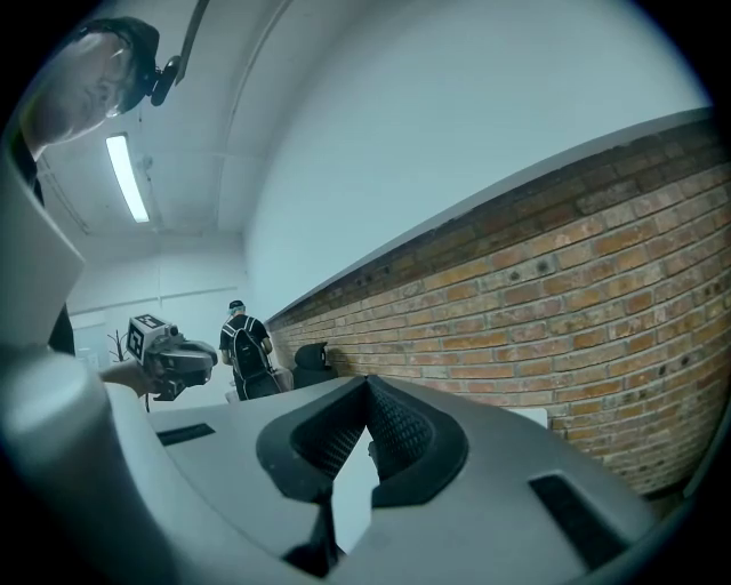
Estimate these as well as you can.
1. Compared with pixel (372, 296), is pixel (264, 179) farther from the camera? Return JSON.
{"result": true}
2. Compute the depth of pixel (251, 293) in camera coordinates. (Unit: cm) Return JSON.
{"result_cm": 247.0}
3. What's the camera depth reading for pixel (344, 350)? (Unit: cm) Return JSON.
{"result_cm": 107.5}
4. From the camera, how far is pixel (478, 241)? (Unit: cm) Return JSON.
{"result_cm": 48.0}
